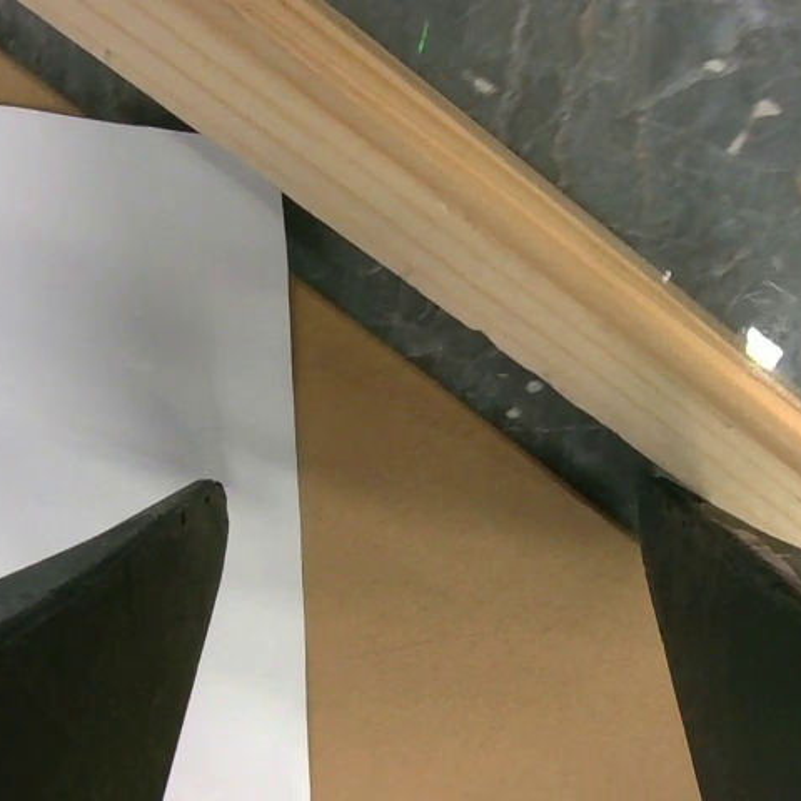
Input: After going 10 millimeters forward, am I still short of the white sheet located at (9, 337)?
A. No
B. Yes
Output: B
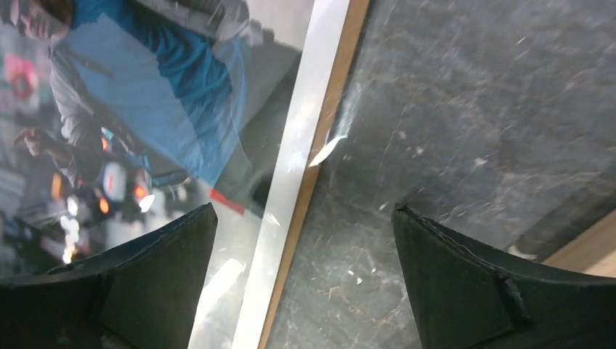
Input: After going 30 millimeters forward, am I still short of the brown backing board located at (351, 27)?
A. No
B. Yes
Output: B
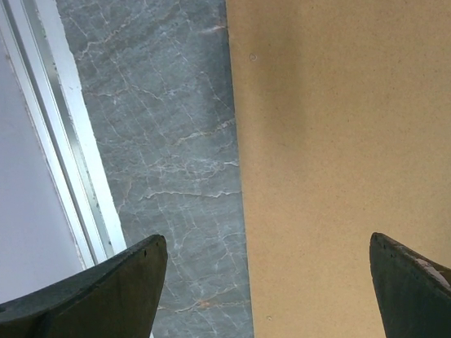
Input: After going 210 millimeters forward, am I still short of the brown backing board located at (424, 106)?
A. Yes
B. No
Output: B
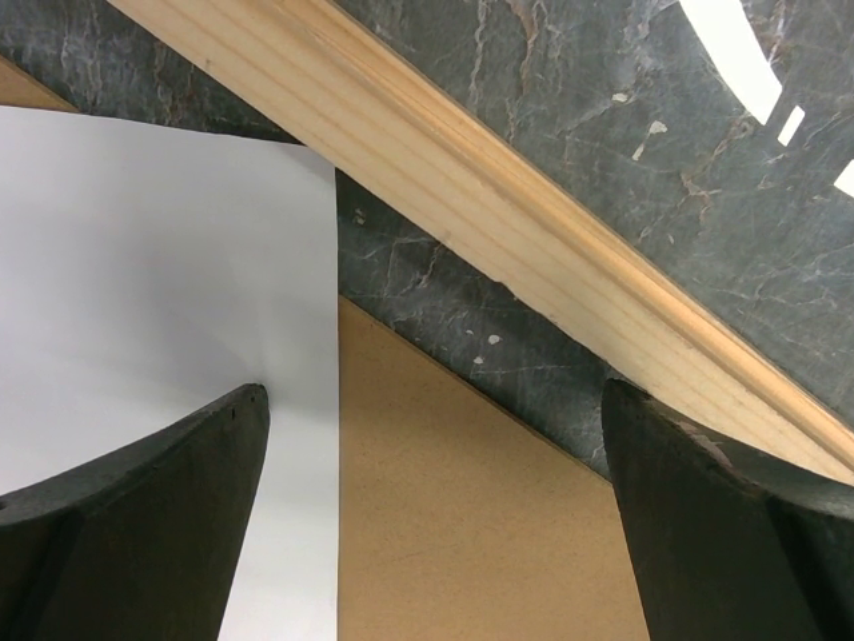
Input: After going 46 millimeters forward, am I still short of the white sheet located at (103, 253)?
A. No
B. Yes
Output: A
